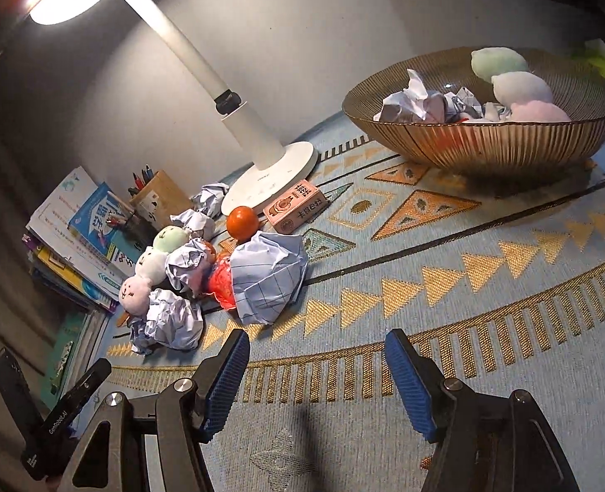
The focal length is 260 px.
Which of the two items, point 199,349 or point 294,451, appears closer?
point 294,451

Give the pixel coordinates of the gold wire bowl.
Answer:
(478,140)

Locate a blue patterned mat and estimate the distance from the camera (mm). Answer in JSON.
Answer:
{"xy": [458, 272], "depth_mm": 129}

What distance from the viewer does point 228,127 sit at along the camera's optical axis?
0.331 meters

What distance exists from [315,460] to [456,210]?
183 millimetres

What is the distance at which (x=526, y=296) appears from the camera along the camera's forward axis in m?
0.094

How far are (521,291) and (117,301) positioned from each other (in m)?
0.662

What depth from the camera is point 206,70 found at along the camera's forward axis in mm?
272

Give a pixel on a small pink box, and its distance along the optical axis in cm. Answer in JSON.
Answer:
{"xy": [296, 206], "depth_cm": 23.7}

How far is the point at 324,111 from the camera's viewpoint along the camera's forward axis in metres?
0.375

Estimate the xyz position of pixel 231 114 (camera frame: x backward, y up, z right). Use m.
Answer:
(-0.311, 0.182, -0.098)

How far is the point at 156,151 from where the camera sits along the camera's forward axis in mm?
441

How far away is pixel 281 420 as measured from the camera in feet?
0.413

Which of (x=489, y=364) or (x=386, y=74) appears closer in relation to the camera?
(x=489, y=364)

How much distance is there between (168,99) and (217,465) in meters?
0.518

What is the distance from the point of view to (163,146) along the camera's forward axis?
433 mm

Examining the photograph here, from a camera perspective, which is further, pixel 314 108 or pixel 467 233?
pixel 314 108

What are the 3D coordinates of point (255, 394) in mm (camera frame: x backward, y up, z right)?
(-148, -98, -33)

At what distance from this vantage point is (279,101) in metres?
0.369

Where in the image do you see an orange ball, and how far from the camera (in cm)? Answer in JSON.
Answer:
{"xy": [242, 222], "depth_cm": 27.1}
